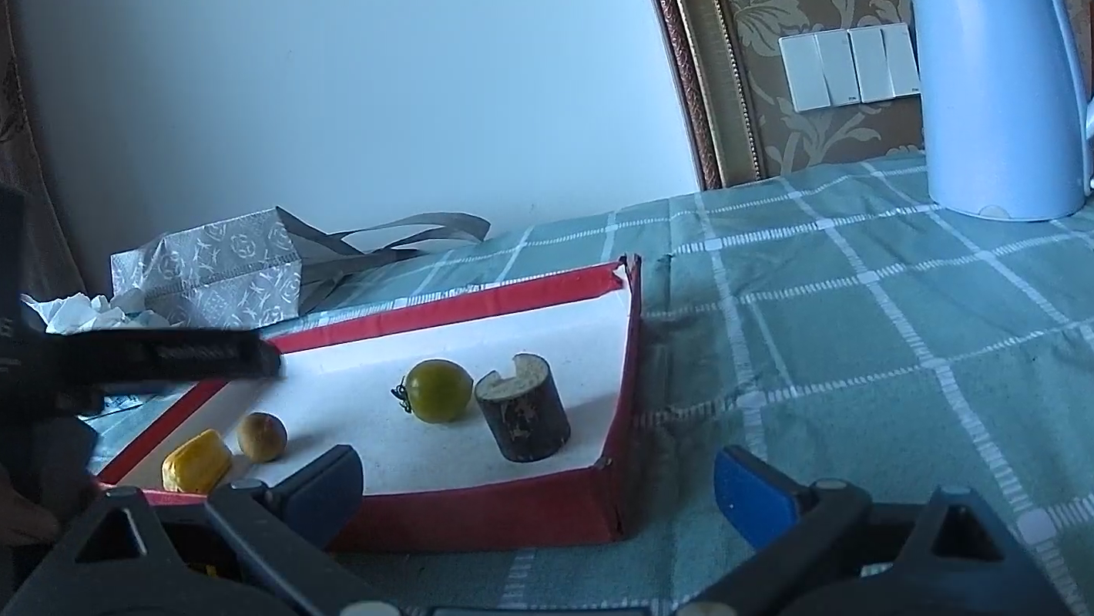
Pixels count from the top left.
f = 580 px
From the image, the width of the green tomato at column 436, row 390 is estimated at 3.5cm.
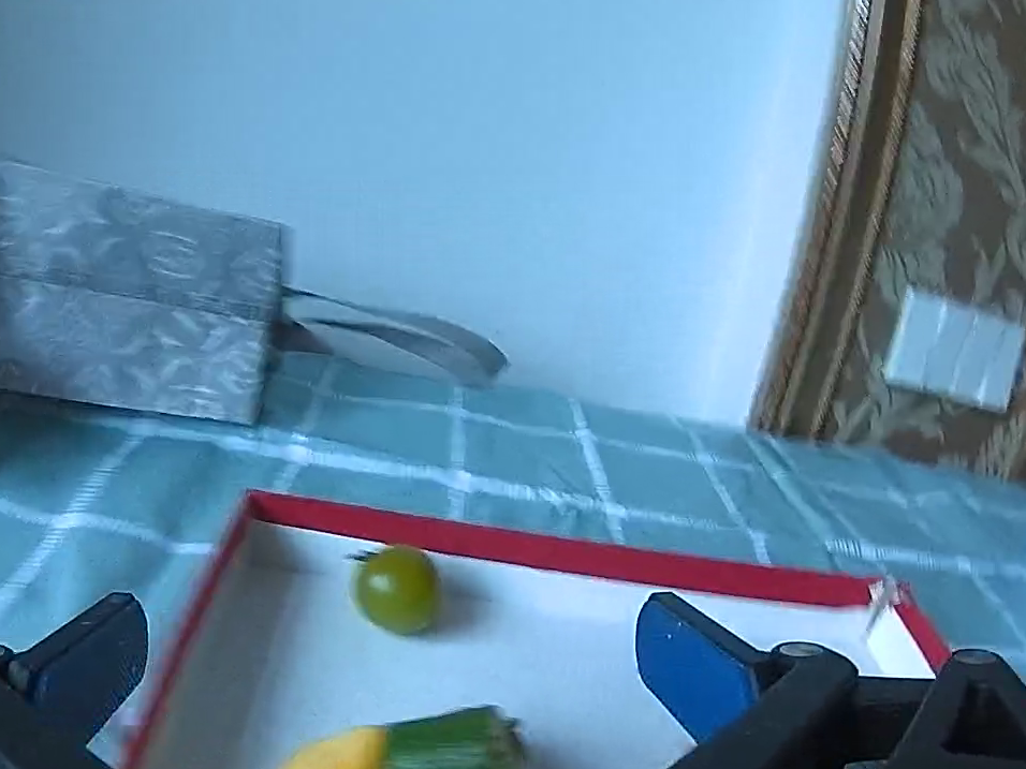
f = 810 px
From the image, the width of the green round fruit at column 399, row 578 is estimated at 3.2cm.
